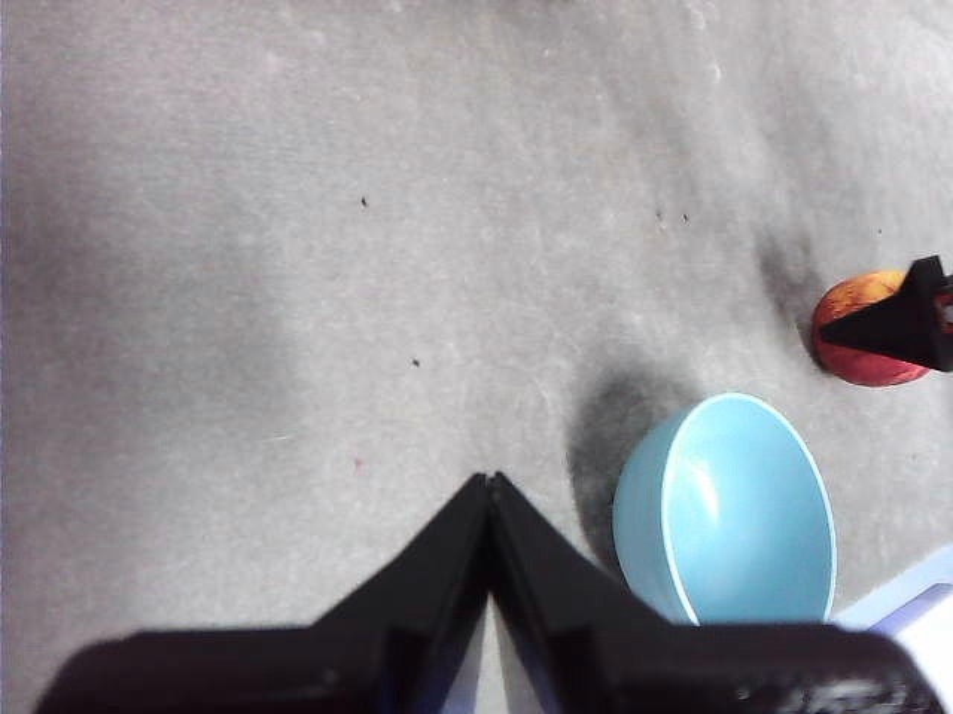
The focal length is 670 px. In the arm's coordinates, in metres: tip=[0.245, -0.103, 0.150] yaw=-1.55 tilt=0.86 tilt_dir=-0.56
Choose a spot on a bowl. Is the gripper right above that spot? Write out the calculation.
Bowl: pixel (730, 513)
Spot straight below the gripper: (271, 555)
Error right in the picture: about 0.241 m
Error up in the picture: about 0.026 m
Picture right, in the arm's axes = (cos(yaw), sin(yaw)) = (cos(-1.55), sin(-1.55)) = (0.021, -1.000)
Picture up, in the arm's axes = (-sin(yaw), cos(yaw)) = (1.000, 0.021)
Move = error right * picture right + error up * picture up = 0.241 * (0.021, -1.000) + 0.026 * (1.000, 0.021) = (0.031, -0.240) m
Target = tip + move = (0.245, -0.103) + (0.031, -0.240) = (0.276, -0.343) m
Length of the move = sqrt(0.031^2 + (-0.240)^2) = 0.242 m
Lined up (within 0.02 m)? 0.242 >= 0.02, so no
